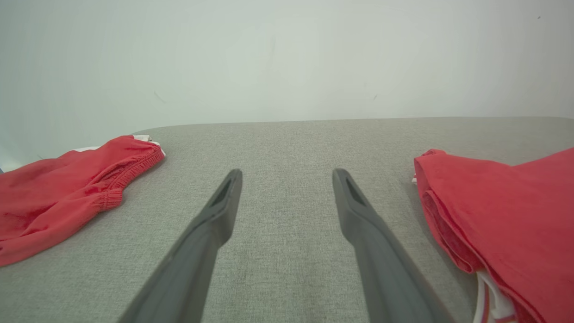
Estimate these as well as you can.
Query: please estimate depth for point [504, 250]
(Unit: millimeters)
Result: 160
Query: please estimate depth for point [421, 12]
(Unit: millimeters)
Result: 515
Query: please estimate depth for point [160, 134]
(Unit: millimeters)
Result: 430
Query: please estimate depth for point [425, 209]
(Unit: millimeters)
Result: 214
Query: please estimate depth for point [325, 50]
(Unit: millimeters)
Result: 554
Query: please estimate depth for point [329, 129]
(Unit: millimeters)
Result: 410
